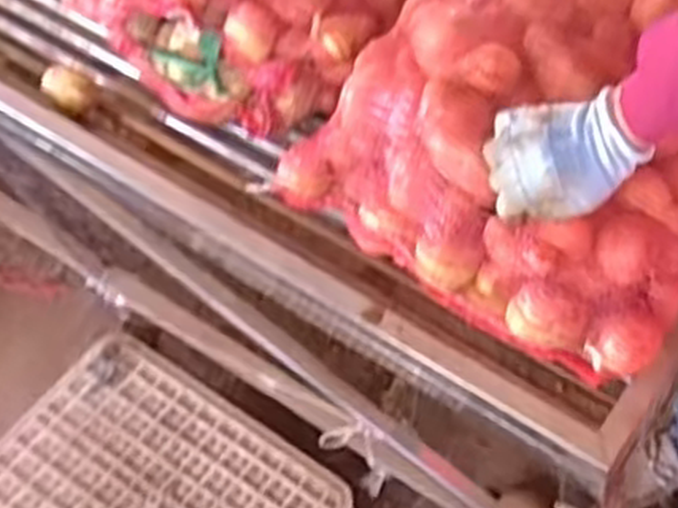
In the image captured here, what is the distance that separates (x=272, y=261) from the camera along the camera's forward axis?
95.5 centimetres

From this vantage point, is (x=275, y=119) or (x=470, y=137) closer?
(x=470, y=137)

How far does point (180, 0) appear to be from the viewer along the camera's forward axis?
38.93 inches

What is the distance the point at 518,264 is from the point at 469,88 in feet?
0.52

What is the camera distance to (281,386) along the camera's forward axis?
4.734 feet

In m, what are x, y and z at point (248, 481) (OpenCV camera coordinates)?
(-0.125, 0.347, 1.498)

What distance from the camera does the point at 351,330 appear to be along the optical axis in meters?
0.94

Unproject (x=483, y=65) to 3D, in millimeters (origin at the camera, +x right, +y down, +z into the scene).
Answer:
(129, -166, 815)

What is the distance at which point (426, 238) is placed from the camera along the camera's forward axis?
844 millimetres

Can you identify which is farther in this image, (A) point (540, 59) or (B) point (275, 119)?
(B) point (275, 119)

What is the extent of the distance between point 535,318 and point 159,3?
505 mm

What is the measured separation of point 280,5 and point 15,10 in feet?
1.60

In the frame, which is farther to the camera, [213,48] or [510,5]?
[213,48]

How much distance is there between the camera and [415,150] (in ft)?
2.76

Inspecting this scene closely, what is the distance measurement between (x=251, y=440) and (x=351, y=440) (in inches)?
9.78

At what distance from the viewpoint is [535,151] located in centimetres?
75.1

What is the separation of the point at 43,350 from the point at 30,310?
0.283 ft

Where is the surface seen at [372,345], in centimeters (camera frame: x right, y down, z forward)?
(3.8, 9.0, 94.0)

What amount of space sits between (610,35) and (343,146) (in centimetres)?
28.1

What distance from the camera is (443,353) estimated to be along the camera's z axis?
2.916 feet

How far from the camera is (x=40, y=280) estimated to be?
2067 mm
